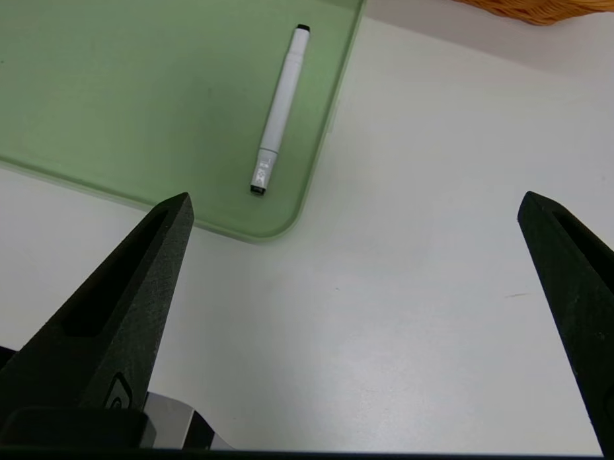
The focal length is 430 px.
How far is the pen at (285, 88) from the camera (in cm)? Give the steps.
Real size ≈ 15.4 cm
Edges: (256, 194), (303, 24)
Size in the image = √((303 - 256)² + (194 - 24)²) = 176 px
Distance from the camera = focal length · real size / size in the image = 430 · 15.4 / 176 = 37.6 cm
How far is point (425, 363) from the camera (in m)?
0.36
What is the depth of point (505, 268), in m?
0.37
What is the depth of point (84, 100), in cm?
37.2
